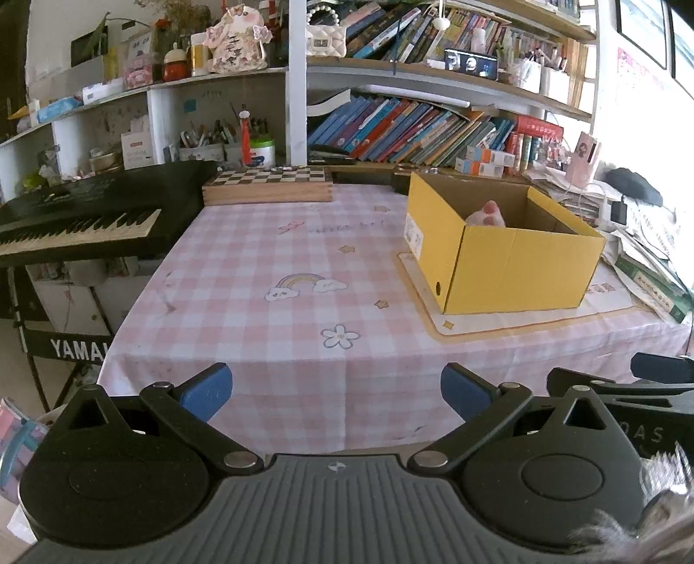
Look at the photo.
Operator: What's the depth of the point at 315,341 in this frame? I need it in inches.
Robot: The point at 315,341 appears at a camera distance of 13.2 inches.
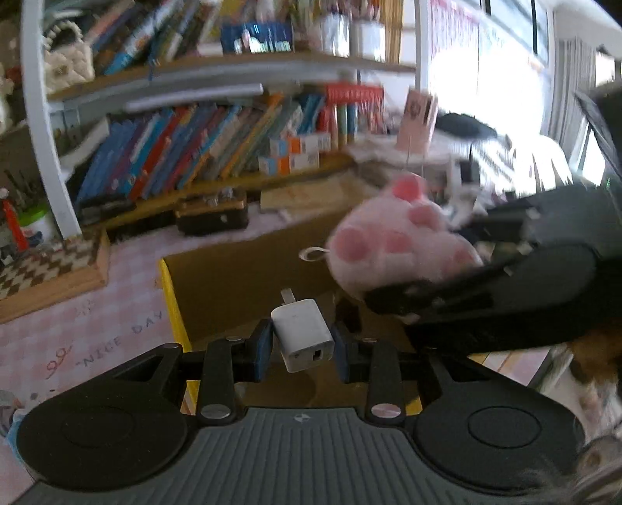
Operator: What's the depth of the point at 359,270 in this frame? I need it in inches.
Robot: The point at 359,270 appears at a camera distance of 6.5 inches.
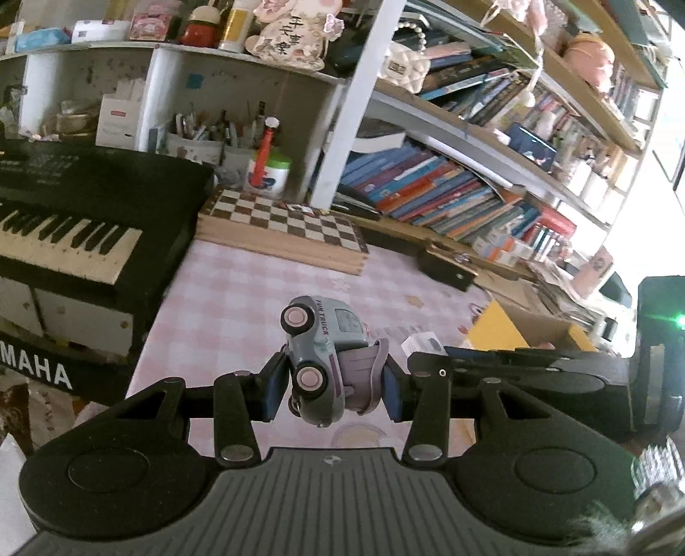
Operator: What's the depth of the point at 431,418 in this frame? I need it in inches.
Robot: The point at 431,418 appears at a camera distance of 2.9 inches.
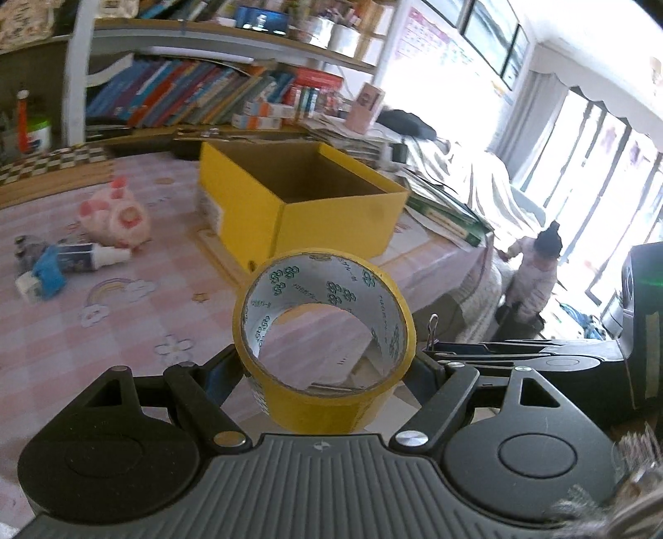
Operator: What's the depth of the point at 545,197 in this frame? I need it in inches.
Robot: The point at 545,197 appears at a camera distance of 125.6 inches.
